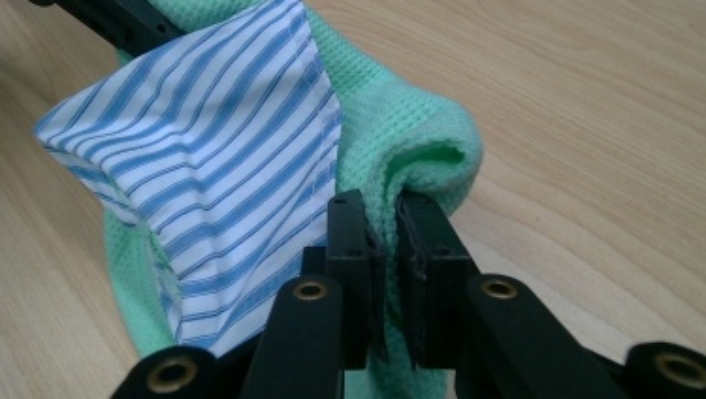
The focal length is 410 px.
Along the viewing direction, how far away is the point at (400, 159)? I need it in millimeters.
Close to 94 millimeters.
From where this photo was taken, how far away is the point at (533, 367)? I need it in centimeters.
About 5.1 centimeters.
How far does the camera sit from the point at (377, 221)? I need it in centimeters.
About 9.2 centimeters from the camera.
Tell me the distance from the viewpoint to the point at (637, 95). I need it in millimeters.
It's 214 millimeters away.
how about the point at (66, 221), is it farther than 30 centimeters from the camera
no
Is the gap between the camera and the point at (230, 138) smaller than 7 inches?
yes
